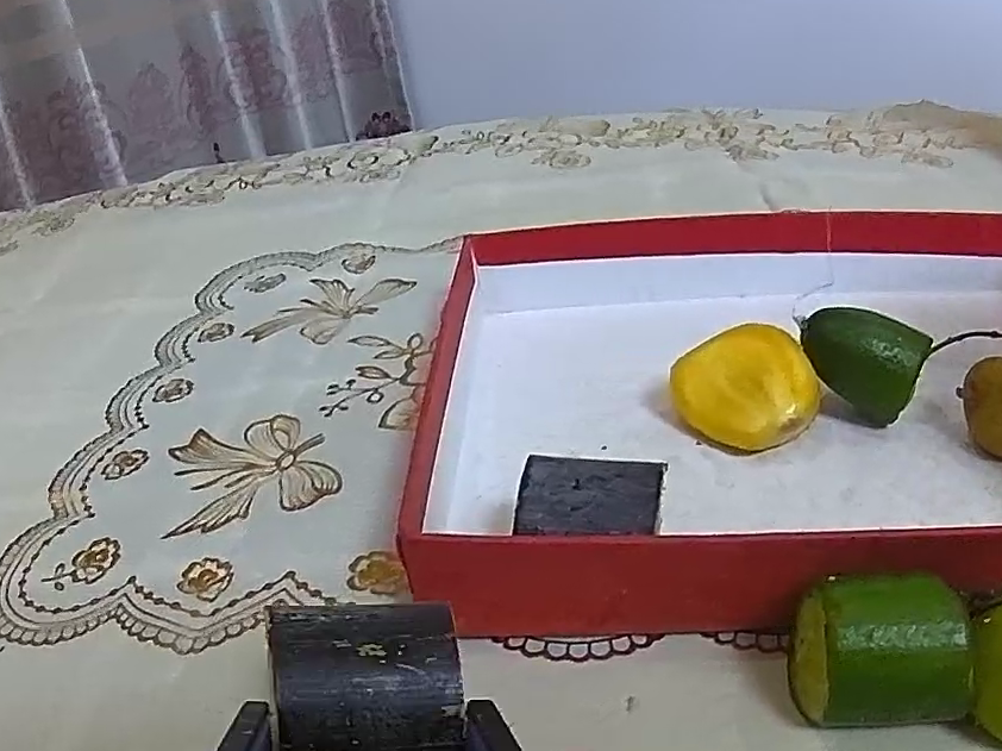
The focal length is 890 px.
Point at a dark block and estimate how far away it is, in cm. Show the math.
Location: (563, 494)
Opposite edges: (517, 494), (660, 503)
Apparent size = √((660 − 517)² + (503 − 494)²) = 143 px
True size ≈ 3.3 cm
Depth = focal length × true size ÷ apparent size = 890 × 3.3 ÷ 143 = 20.5 cm
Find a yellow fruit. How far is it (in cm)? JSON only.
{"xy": [747, 392], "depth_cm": 24.4}
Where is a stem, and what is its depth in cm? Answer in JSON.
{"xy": [959, 338], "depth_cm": 27.9}
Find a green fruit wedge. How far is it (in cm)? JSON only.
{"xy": [866, 354], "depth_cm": 23.5}
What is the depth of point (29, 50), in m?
0.871
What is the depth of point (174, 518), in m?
0.287
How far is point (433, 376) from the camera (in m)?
0.262
